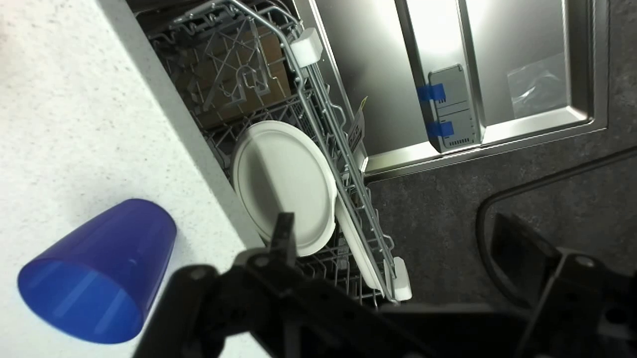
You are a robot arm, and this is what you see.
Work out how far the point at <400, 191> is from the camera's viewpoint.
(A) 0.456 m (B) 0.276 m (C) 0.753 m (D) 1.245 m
D
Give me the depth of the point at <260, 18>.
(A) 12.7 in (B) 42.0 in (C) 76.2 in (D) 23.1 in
A
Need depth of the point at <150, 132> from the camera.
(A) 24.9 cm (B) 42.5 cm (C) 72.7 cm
A
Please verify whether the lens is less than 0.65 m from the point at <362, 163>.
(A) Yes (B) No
B
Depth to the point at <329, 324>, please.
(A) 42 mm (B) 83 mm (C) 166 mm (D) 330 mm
B
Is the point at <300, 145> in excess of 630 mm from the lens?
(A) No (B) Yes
A
